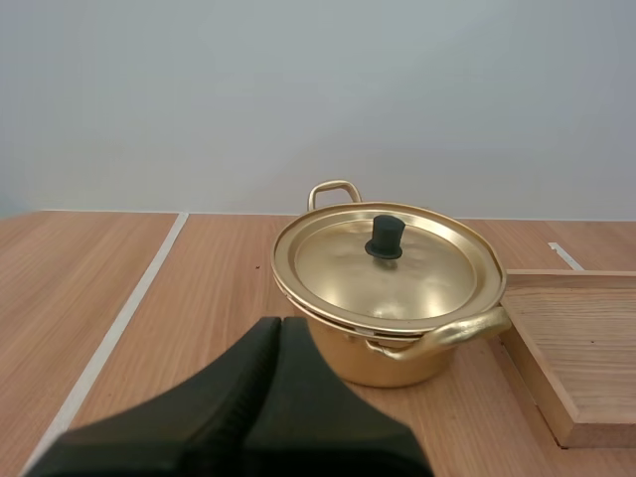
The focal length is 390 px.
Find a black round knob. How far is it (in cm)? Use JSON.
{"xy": [383, 245], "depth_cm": 27.6}
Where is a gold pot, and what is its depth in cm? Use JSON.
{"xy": [396, 283], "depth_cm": 25.7}
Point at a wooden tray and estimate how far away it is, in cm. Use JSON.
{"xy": [570, 338], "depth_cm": 30.9}
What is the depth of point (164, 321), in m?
0.324
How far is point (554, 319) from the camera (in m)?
0.327
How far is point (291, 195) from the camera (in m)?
0.481
